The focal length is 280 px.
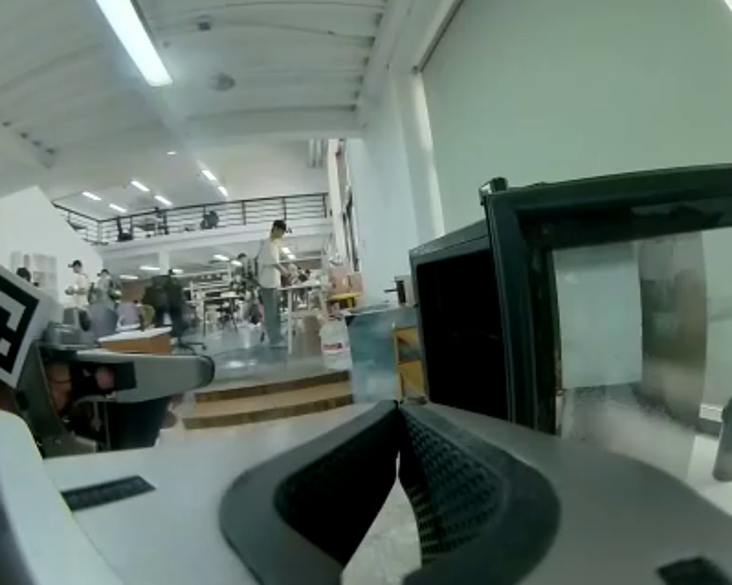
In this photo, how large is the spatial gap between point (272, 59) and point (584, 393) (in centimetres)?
278.5

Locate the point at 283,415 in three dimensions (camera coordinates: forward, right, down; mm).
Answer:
(2208, -686, 1014)

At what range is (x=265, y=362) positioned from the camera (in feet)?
10.00

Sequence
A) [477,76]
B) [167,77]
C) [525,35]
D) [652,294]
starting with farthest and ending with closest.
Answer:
1. [167,77]
2. [477,76]
3. [525,35]
4. [652,294]

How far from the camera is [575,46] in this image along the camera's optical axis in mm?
590

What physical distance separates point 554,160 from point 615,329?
103.5 centimetres

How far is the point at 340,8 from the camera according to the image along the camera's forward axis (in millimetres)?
1391

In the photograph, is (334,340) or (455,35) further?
(334,340)

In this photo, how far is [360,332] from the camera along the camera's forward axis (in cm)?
175.9

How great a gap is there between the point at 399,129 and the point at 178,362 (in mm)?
2138

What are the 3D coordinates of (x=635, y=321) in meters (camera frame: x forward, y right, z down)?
(0.150, 0.196, 0.028)

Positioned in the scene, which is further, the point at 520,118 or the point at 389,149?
the point at 389,149

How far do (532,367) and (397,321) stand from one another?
5.243 feet

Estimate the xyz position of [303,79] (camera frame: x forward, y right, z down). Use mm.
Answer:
(2159, -641, -1975)

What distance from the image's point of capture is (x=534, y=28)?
0.72m

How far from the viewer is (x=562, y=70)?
681 mm

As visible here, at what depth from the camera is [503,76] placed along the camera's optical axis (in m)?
0.98

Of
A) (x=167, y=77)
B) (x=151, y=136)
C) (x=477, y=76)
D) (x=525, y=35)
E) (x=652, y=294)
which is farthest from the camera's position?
(x=151, y=136)

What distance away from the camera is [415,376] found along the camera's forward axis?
1.56m

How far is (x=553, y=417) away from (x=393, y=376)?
1660mm

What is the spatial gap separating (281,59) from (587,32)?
2.27 m

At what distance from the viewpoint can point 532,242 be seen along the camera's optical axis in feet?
0.54

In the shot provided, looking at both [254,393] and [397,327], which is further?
[254,393]
